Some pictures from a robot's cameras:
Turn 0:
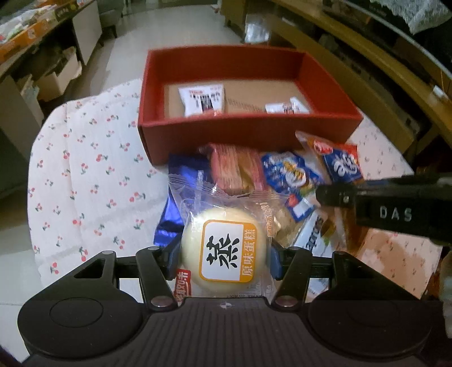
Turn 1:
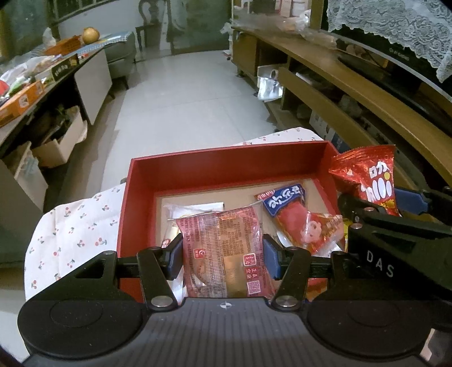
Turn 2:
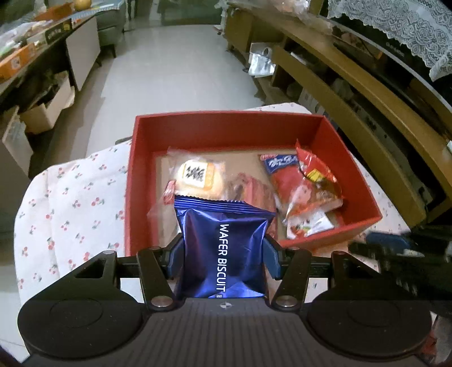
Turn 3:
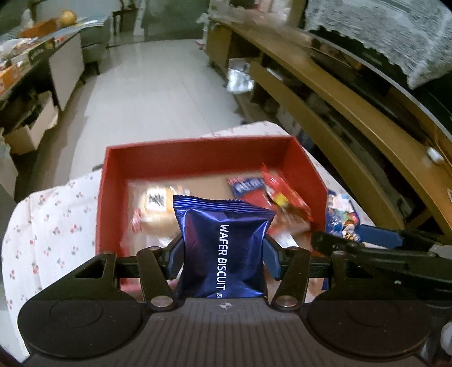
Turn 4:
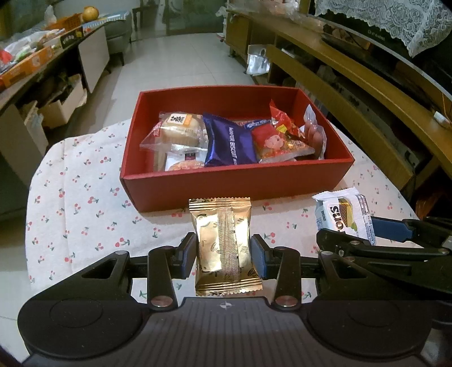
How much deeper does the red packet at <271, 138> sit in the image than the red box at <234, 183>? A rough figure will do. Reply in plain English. 5 cm more distance.
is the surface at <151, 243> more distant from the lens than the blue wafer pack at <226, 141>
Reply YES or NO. NO.
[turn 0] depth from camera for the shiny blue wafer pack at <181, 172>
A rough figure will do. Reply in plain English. Roughly 22 cm.
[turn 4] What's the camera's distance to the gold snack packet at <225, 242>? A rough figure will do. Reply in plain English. Maybe 15 cm.
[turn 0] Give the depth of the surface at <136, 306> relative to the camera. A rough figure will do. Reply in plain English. 5 cm, roughly.
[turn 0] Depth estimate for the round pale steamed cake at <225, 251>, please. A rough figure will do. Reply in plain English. Its depth is about 12 cm.
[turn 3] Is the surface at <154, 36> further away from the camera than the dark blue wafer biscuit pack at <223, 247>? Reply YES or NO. YES.
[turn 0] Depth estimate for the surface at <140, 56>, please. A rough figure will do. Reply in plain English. 93 cm or so.
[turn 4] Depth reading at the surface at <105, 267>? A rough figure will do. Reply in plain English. The camera is 8 cm from the surface at <105, 267>.
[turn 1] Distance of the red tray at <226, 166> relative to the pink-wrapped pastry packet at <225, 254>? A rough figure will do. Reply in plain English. 18 cm or so.
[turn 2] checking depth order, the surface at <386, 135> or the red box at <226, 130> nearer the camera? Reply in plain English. Going with the red box at <226, 130>.
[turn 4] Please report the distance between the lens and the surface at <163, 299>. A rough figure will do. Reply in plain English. Depth: 6 cm.
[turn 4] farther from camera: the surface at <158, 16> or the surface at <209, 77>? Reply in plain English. Looks like the surface at <158, 16>.
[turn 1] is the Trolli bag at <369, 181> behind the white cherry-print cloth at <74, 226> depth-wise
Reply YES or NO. NO.
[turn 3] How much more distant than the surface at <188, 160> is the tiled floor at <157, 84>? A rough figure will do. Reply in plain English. 80 cm, approximately.
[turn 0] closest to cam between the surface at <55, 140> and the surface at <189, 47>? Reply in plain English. The surface at <55, 140> is nearer.
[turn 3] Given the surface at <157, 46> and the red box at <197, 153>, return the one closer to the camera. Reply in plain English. The red box at <197, 153> is in front.
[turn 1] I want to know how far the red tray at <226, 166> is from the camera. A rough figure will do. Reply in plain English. Looks like 29 cm.
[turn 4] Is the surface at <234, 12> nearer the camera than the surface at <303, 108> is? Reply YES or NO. NO.
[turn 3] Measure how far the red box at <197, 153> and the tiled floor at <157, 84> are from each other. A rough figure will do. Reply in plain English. They're about 106 cm apart.
